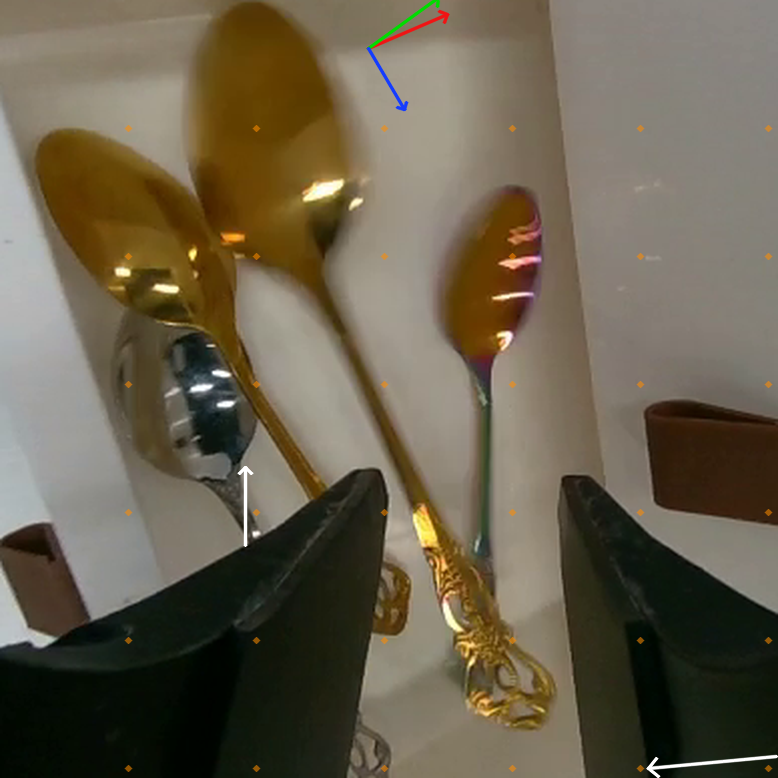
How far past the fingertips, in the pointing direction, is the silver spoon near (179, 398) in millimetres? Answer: 34
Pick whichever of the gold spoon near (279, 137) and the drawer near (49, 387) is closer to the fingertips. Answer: drawer
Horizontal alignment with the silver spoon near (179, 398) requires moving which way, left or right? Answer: left
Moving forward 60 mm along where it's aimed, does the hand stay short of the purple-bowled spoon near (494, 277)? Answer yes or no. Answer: Yes
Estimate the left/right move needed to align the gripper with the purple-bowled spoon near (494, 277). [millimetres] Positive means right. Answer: 3
